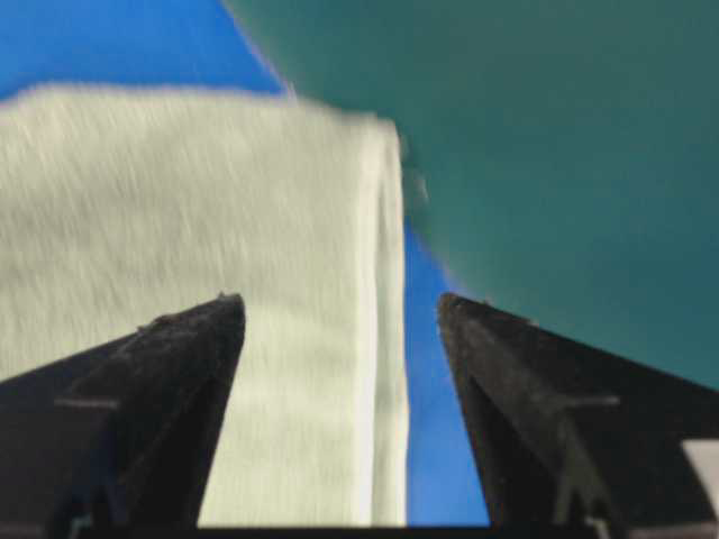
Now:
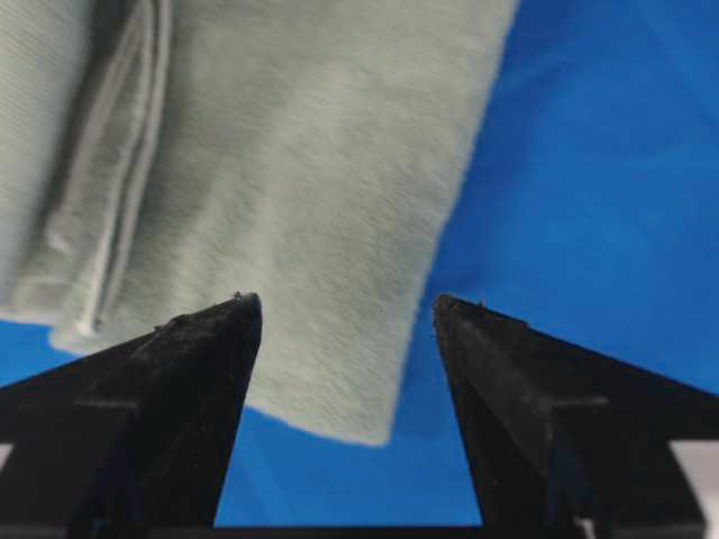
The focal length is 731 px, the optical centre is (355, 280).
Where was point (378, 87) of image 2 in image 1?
out of view
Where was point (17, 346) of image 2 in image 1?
out of view
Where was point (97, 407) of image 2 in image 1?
on the gripper
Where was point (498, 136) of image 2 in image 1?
out of view
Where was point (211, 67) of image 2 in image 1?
out of view
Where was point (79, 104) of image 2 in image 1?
out of view
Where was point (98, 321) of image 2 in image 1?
out of view
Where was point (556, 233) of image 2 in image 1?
out of view
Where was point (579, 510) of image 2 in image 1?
on the gripper
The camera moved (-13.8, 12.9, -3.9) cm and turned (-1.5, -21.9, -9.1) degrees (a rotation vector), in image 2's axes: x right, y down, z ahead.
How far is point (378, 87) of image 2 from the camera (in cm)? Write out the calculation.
In image 1: out of view, so can't triangulate
Depth by eye ≈ 32.3 cm
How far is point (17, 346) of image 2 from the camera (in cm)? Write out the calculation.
In image 1: out of view, so can't triangulate
Depth by eye ≈ 35.0 cm
